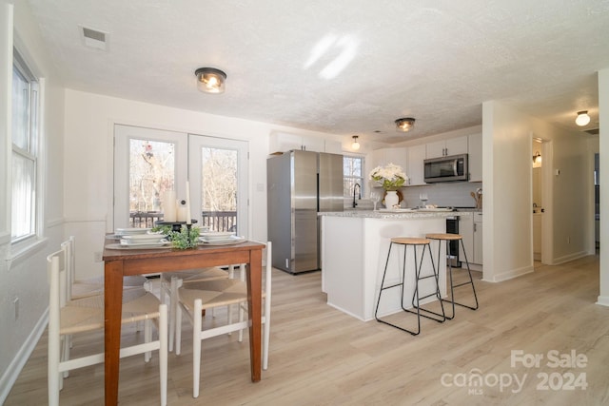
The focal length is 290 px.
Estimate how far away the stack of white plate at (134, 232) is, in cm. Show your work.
Endpoints: (113, 232), (149, 230)
Actual size ≈ 25.8 cm
Size in pixels = √((149 − 113)² + (232 − 230)²) = 36 px
Distance from the camera = focal length × actual size ÷ size in pixels = 290 × 25.8 ÷ 36 = 207.8 cm
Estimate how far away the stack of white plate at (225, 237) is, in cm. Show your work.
Endpoints: (198, 239), (246, 238)
Actual size ≈ 28.0 cm
Size in pixels = √((246 − 198)² + (239 − 238)²) = 48 px
Distance from the camera = focal length × actual size ÷ size in pixels = 290 × 28.0 ÷ 48 = 169.2 cm
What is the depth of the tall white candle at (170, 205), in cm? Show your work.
Endpoints: (168, 189), (170, 222)
Actual size ≈ 21.0 cm
Size in pixels = √((170 − 168)² + (222 − 189)²) = 33 px
Distance from the camera = focal length × actual size ÷ size in pixels = 290 × 21.0 ÷ 33 = 184.5 cm
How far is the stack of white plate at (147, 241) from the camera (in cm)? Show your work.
Endpoints: (119, 241), (168, 241)
Actual size ≈ 26.3 cm
Size in pixels = 168 − 119 = 49 px
Distance from the camera = focal length × actual size ÷ size in pixels = 290 × 26.3 ÷ 49 = 155.7 cm
